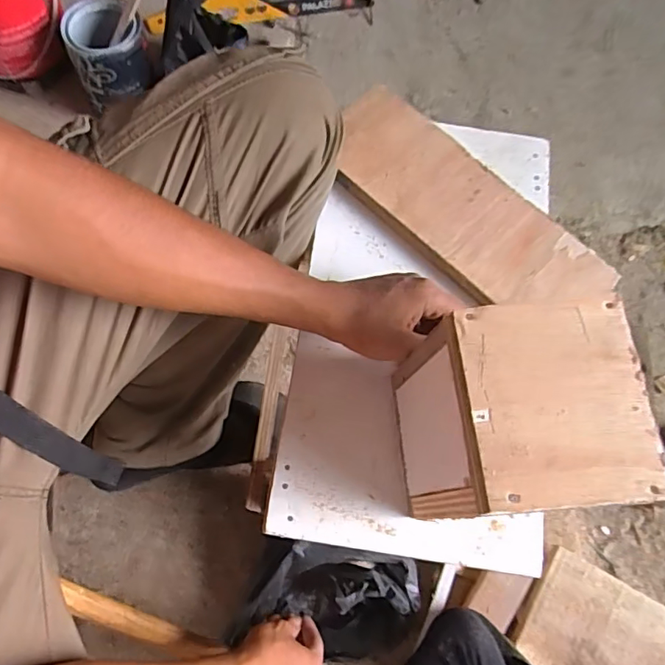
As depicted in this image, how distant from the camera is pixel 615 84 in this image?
95.3 cm

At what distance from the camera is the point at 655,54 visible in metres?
0.99

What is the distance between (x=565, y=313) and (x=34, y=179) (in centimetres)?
30.7

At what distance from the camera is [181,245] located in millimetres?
328

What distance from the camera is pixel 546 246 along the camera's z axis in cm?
52.3

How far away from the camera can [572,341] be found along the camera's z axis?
1.095 feet

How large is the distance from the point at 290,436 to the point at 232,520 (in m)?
0.28

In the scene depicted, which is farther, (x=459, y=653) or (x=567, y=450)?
(x=459, y=653)

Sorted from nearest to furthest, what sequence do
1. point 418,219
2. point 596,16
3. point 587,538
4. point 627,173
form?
point 418,219 < point 587,538 < point 627,173 < point 596,16

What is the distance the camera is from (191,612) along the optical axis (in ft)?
1.96

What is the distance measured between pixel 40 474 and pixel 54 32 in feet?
2.31

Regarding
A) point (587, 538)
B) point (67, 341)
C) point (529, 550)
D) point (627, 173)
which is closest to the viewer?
point (67, 341)

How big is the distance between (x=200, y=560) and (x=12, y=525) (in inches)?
13.24

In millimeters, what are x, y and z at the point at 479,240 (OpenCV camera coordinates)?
(129, -80, 513)

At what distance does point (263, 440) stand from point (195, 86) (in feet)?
1.24

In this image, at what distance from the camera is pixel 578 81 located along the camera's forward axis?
3.072 ft

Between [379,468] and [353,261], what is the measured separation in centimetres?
19.6

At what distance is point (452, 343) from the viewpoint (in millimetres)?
330

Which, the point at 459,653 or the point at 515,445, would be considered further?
the point at 459,653

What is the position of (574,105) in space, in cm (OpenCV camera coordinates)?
(36.5, -34.3, 91.3)

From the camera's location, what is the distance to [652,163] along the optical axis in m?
0.89

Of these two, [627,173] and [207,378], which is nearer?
[207,378]

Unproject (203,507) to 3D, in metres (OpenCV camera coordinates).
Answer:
(-0.169, 0.230, 0.661)
